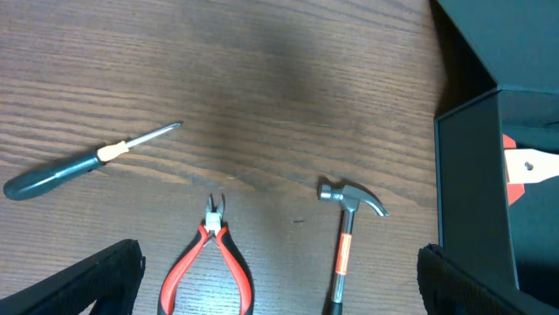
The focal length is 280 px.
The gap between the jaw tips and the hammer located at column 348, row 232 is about 17.8 cm.
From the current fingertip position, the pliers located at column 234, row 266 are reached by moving 3.9 cm to the left, 11.7 cm down and 10.5 cm forward.
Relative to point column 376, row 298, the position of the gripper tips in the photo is higher.
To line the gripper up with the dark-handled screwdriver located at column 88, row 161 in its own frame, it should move 16.7 cm to the left and 3.8 cm down.
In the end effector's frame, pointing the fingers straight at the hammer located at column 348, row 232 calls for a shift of 6.1 cm to the right and 10.3 cm down.
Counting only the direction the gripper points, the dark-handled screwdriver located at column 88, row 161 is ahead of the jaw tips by 14.6 cm.
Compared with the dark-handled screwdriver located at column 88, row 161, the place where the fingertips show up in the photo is lower.
